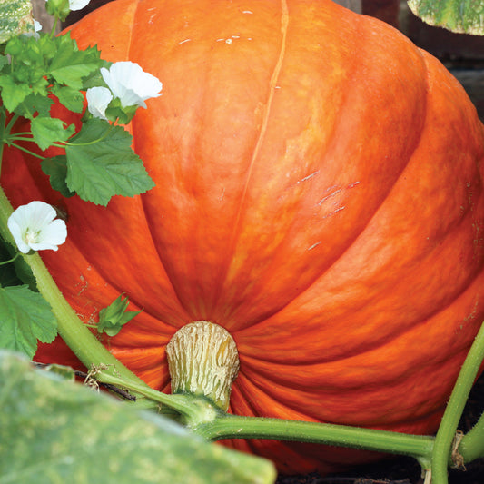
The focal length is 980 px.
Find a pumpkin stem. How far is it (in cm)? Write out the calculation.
Location: (203, 361)
Opposite edges: (190, 323), (223, 410)
Apparent span = sqrt((223 - 190)^2 + (410 - 323)^2) = 93 px
Real span ≈ 9.7 cm
Distance from the camera = focal length * real span / apparent span = 980 * 9.7 / 93 = 102.2 cm
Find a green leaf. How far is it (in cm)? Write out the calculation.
Location: (104, 163)
Opposite edges: (75, 135), (135, 194)
Apparent span = sqrt((135 - 75)^2 + (194 - 135)^2) = 84 px
Real span ≈ 7.7 cm
Distance from the camera = focal length * real span / apparent span = 980 * 7.7 / 84 = 89.8 cm
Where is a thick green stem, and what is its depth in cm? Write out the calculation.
Location: (317, 434)
Opposite edges: (197, 427), (431, 445)
Apparent span = sqrt((431 - 197)^2 + (445 - 427)^2) = 235 px
Real span ≈ 23.1 cm
Distance from the camera = focal length * real span / apparent span = 980 * 23.1 / 235 = 96.3 cm
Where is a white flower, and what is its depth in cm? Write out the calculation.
Location: (131, 83)
Opposite edges: (101, 69), (159, 95)
Apparent span = sqrt((159 - 101)^2 + (95 - 69)^2) = 64 px
Real span ≈ 5.8 cm
Distance from the camera = focal length * real span / apparent span = 980 * 5.8 / 64 = 88.8 cm
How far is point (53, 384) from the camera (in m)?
0.532
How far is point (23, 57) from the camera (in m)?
0.873
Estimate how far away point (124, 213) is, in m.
0.993
